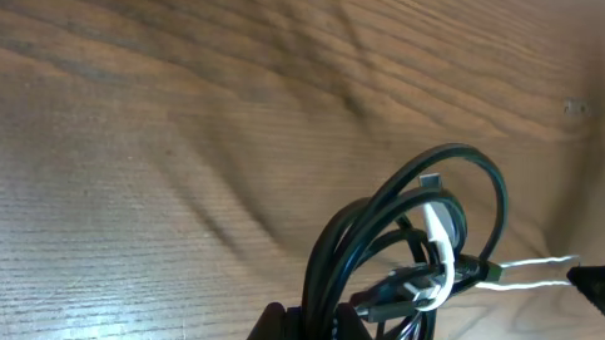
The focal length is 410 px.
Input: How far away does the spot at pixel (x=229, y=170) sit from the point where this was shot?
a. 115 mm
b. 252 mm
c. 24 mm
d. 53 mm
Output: b
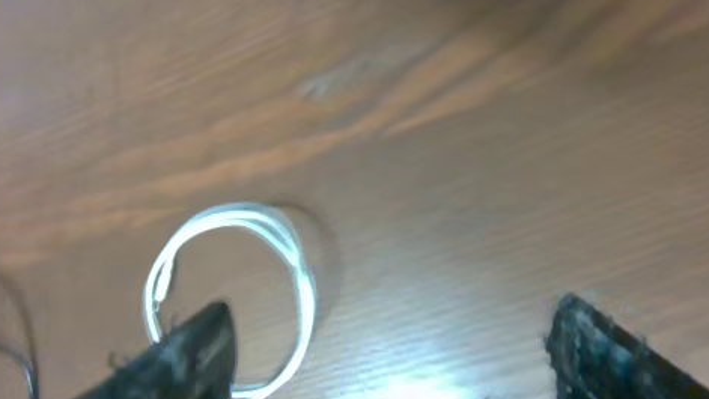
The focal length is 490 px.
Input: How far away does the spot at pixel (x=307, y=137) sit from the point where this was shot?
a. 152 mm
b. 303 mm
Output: b
